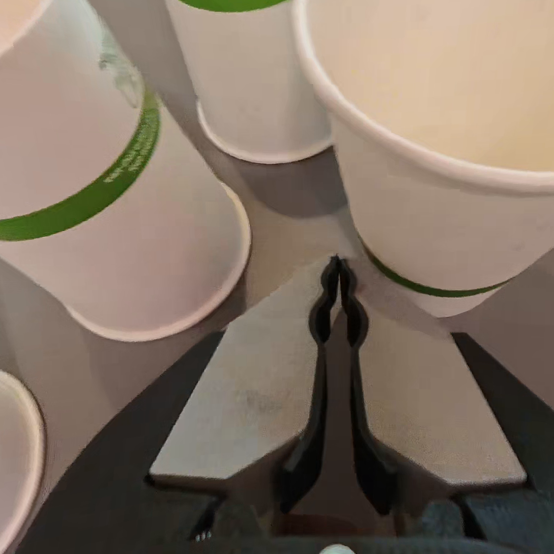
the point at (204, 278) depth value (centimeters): 17
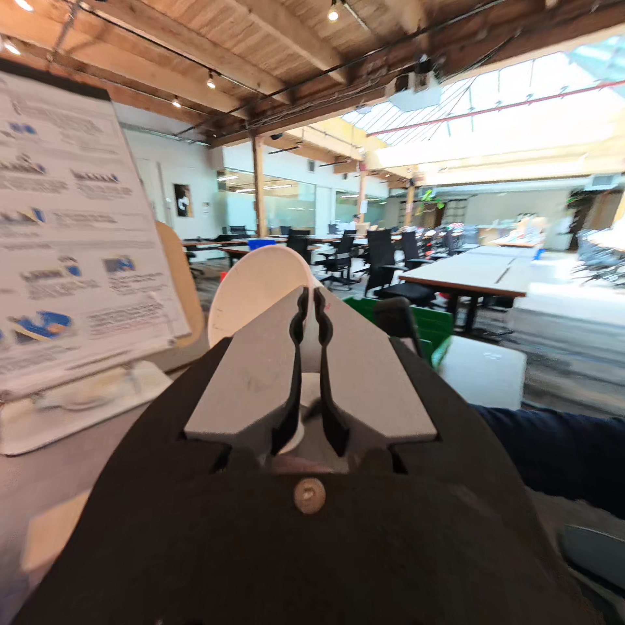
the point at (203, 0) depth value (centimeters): 300
